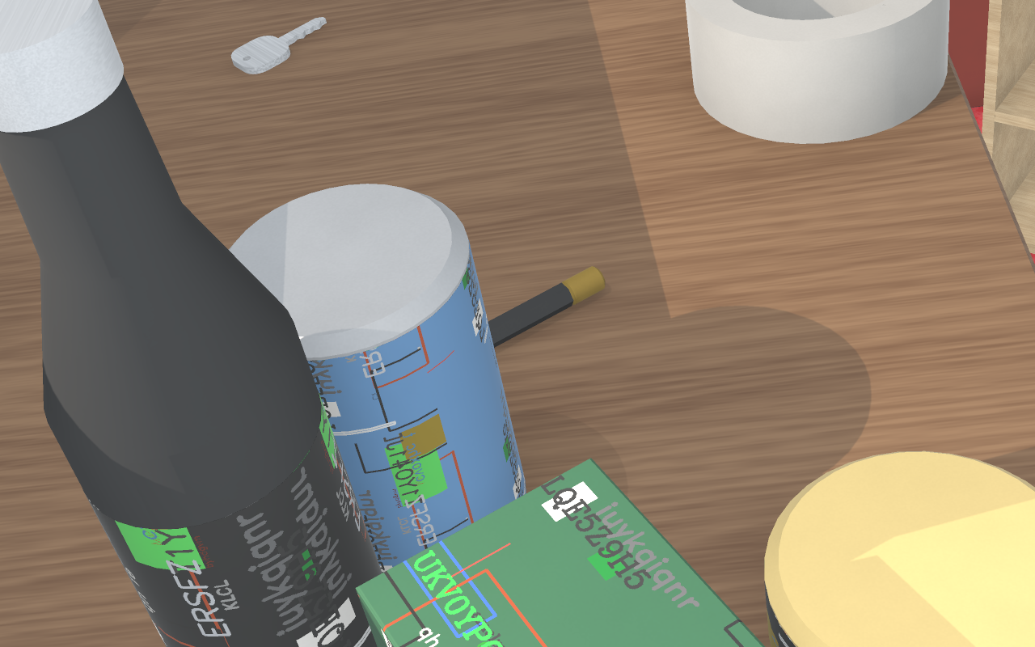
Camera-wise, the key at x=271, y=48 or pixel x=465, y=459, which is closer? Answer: Pixel x=465, y=459 is closer.
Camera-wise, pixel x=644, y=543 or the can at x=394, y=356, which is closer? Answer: Pixel x=644, y=543 is closer.
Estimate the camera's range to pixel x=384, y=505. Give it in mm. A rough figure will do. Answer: Somewhere near 423mm.
